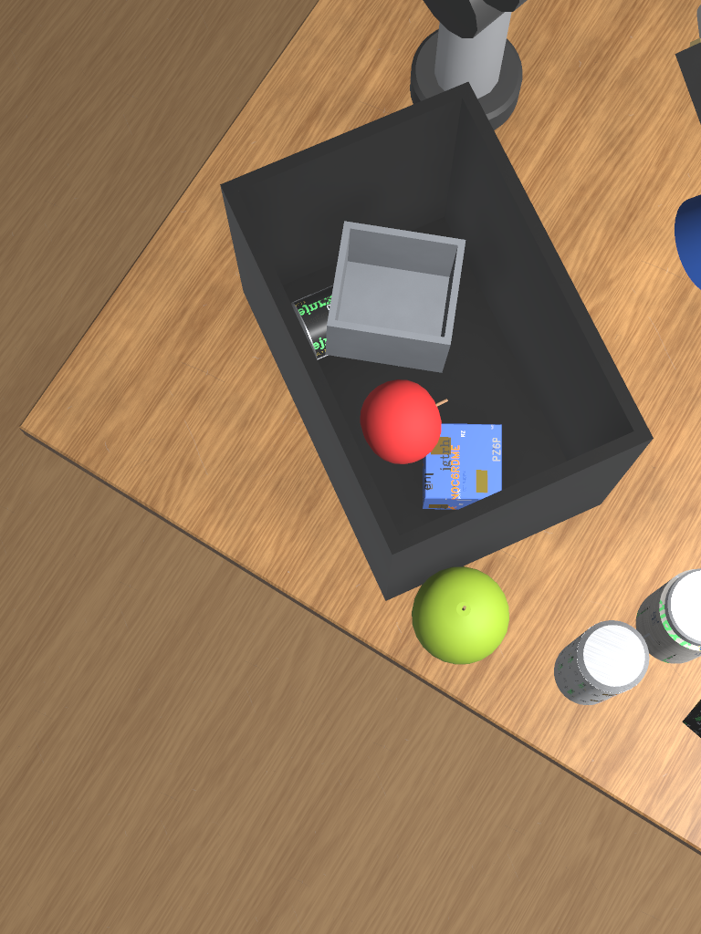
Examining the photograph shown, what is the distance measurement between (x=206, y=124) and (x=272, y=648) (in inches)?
33.14

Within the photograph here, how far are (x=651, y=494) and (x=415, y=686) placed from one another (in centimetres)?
91.9

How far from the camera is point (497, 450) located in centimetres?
117.2

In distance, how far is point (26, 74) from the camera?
7.541ft

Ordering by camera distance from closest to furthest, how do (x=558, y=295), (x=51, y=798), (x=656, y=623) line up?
(x=558, y=295) < (x=656, y=623) < (x=51, y=798)

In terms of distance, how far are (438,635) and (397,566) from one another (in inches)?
4.20

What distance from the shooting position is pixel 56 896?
2000 mm

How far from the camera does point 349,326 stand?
111.1cm

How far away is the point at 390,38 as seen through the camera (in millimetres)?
1312

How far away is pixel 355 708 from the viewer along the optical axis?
2.06m

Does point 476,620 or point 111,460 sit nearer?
point 476,620

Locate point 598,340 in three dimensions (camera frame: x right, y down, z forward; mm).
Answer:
(175, -89, 1012)

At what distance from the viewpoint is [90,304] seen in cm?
220.6

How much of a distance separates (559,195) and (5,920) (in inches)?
51.73

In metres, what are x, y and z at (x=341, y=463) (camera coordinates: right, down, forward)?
(-0.006, -0.002, 1.048)

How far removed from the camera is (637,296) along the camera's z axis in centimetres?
125.2

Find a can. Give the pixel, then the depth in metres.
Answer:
(601, 663), 1.044 metres

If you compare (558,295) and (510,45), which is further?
(510,45)
